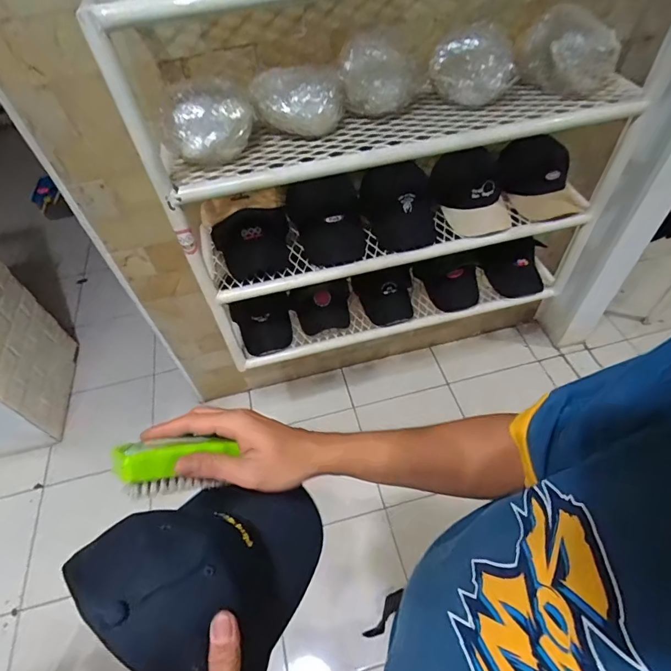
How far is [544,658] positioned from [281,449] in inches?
8.99

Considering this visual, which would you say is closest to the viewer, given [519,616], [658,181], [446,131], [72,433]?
[519,616]

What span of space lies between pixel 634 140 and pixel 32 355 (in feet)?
6.585

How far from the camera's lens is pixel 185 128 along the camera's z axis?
693 millimetres

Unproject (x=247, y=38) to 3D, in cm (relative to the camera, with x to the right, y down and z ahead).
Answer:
(-16.7, -56.3, 79.7)

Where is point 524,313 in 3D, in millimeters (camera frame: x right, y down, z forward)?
(842, -99, 1869)

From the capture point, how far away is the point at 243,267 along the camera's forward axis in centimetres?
97.3

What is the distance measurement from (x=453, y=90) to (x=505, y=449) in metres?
0.720

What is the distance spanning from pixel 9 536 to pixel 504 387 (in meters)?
1.897

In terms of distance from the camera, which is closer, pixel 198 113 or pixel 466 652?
pixel 466 652

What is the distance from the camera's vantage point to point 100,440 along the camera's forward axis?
173.5cm

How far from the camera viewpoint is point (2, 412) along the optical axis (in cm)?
141.5

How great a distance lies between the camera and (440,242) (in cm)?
102.7

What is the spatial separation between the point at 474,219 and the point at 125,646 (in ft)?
3.304

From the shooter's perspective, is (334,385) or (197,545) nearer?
(197,545)

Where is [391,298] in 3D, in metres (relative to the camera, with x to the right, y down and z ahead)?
(0.160, -0.105, 1.208)

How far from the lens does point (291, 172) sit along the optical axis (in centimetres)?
77.7

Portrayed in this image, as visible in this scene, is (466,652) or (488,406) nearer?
(466,652)

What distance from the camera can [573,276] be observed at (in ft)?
4.503

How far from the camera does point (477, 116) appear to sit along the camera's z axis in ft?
2.776

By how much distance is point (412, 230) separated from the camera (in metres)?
1.097

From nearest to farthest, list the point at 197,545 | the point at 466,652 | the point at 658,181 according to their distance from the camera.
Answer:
the point at 466,652
the point at 197,545
the point at 658,181

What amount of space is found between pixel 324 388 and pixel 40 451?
43.96 inches
